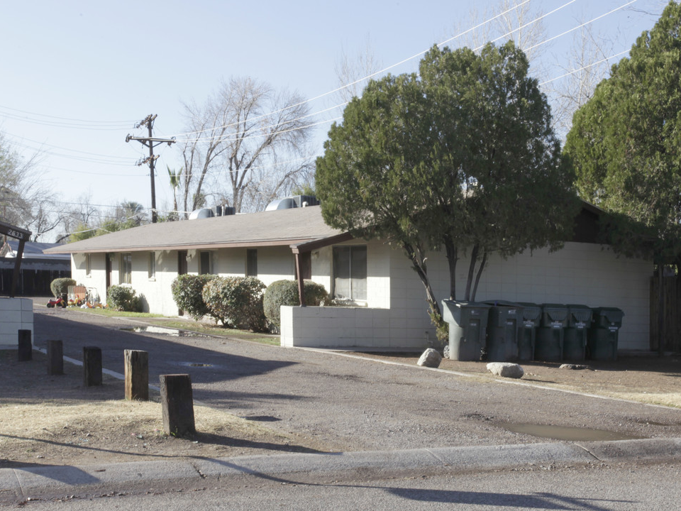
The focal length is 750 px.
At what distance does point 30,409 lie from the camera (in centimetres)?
799

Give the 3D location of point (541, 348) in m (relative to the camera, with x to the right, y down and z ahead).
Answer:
(4.24, 1.95, 15.65)

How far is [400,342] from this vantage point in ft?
54.9

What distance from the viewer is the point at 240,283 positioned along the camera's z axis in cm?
1963

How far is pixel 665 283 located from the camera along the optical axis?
18.7 meters

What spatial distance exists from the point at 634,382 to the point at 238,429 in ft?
27.6

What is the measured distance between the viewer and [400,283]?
1665cm

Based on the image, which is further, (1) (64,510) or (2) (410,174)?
(2) (410,174)

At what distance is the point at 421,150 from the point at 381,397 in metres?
6.16

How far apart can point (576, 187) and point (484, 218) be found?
363 cm

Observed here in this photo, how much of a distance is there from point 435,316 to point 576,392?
5.11 m

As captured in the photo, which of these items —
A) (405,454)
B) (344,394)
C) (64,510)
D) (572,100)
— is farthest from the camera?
(572,100)

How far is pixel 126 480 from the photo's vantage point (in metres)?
5.55

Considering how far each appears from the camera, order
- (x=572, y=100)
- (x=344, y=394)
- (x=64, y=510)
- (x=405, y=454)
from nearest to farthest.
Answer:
(x=64, y=510) → (x=405, y=454) → (x=344, y=394) → (x=572, y=100)

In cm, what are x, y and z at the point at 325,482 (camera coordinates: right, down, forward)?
(-11, 177, 585)

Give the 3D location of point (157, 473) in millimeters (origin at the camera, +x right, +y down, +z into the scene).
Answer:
(-1363, 1625, 5667)

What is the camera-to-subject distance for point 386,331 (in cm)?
1663

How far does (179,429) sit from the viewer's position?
6737 mm

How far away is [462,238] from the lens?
14732mm

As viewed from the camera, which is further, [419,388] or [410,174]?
[410,174]

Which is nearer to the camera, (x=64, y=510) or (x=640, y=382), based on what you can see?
(x=64, y=510)

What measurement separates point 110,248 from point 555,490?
23947 millimetres

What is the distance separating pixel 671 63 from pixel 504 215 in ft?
19.7
